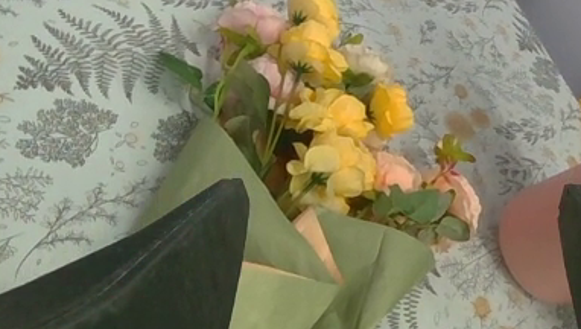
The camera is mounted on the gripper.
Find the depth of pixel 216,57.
62.0 cm
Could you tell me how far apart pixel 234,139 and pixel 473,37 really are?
42.2 cm
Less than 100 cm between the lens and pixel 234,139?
Yep
